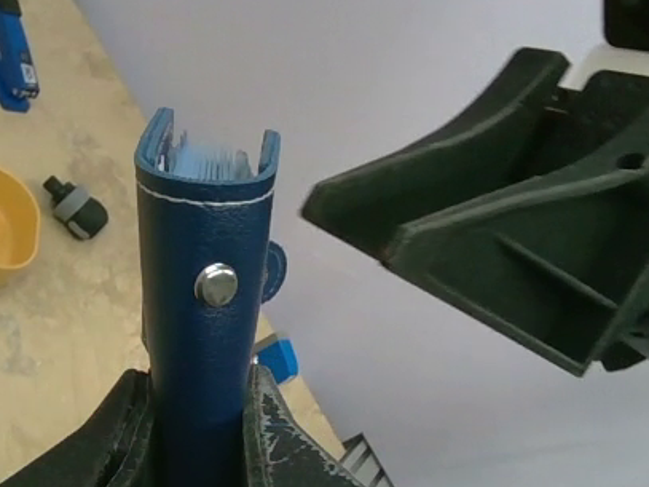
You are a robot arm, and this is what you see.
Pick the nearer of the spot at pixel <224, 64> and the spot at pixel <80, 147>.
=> The spot at pixel <80, 147>
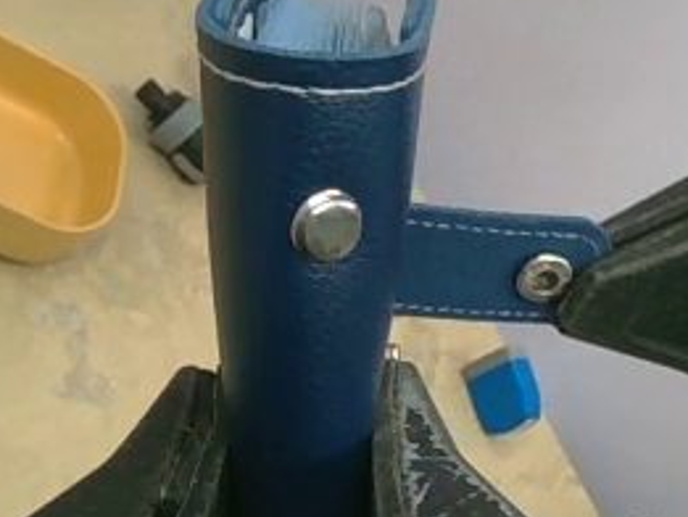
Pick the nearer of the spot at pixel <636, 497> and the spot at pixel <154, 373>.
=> The spot at pixel <154, 373>
